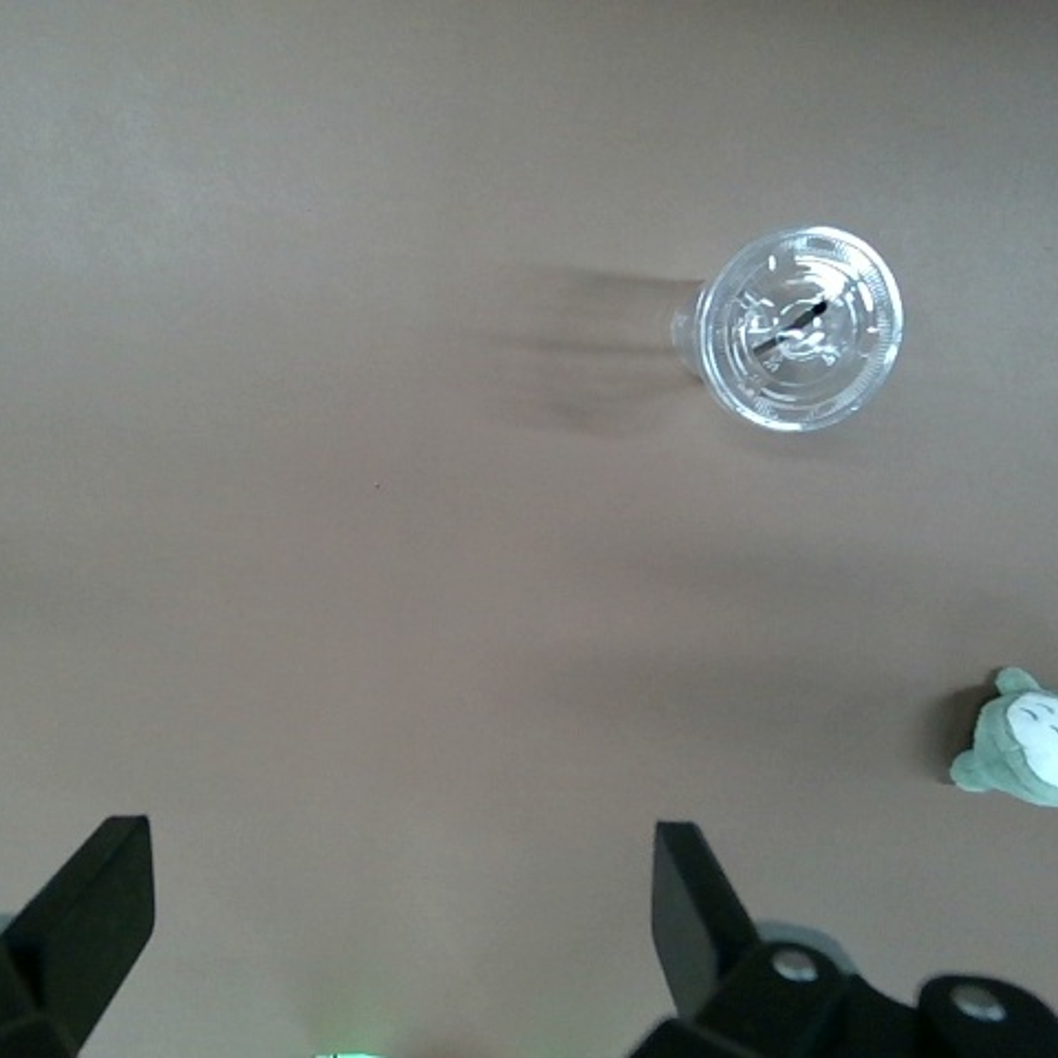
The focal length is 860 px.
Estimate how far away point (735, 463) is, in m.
0.573
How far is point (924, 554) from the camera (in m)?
0.587
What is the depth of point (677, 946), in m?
0.132
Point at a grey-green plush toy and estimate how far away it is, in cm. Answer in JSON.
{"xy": [1048, 750], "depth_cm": 55.1}
